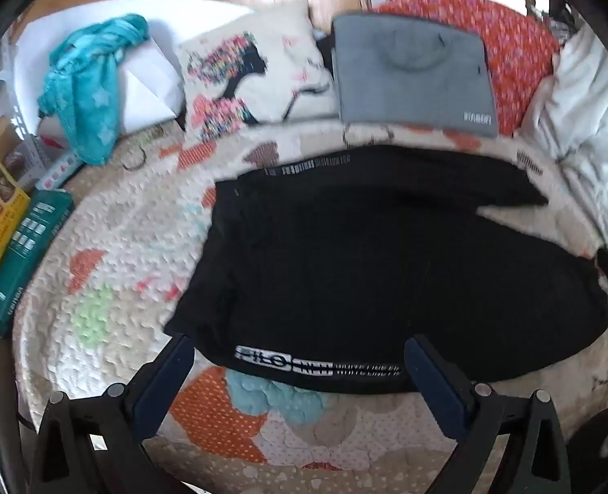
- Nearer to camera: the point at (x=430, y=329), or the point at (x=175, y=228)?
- The point at (x=430, y=329).
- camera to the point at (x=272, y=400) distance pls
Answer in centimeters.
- ~21.0 cm.
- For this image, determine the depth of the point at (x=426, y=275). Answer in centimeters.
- ~25.9 cm.
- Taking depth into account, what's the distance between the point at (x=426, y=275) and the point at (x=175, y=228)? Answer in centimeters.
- ~39.9 cm.
